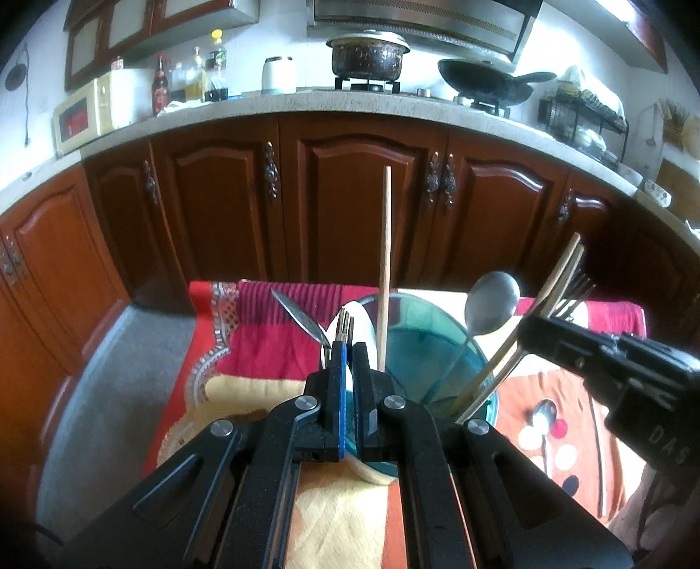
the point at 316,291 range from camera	0.324 metres
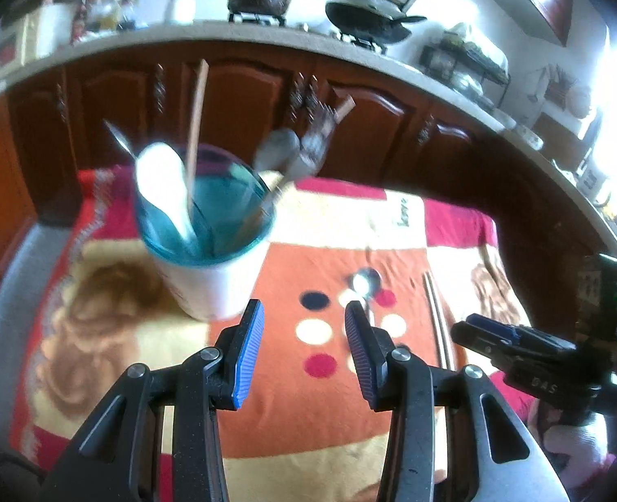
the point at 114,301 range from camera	0.222 metres
